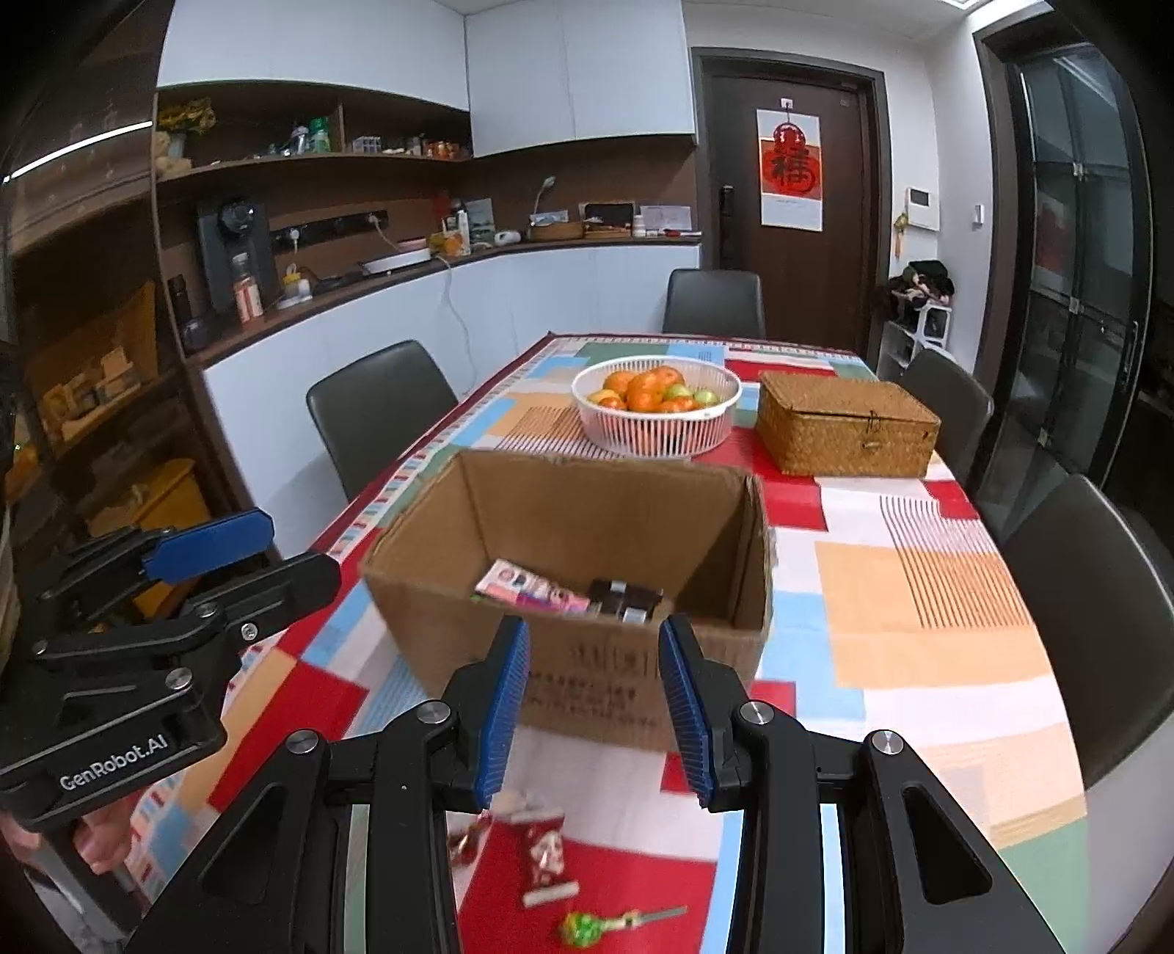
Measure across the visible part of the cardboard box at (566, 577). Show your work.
Real size ≈ 19.8 cm
Endpoints: (557, 731), (574, 458)
Size in the image = √((574 - 557)² + (731 - 458)²) = 274 px
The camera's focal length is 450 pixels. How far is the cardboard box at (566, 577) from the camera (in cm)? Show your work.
Depth = focal length × real size / size in the image = 450 × 19.8 / 274 = 32.5 cm
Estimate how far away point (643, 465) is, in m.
0.322
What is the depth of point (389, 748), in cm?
6.3
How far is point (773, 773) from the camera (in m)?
0.061
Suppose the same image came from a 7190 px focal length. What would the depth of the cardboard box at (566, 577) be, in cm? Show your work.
Depth = focal length × real size / size in the image = 7190 × 19.8 / 274 = 519.6 cm
